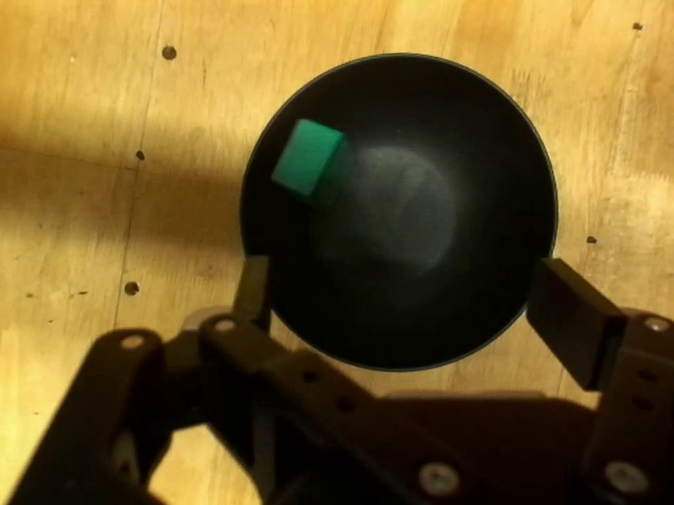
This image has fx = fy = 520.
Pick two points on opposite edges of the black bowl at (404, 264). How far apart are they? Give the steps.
Physical span ≈ 16.7 cm
Edges: (332, 69), (468, 353)
Apparent span = √((468 − 332)² + (353 − 69)²) = 315 px
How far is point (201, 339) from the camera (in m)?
0.112
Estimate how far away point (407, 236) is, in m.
0.339
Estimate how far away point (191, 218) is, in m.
0.353
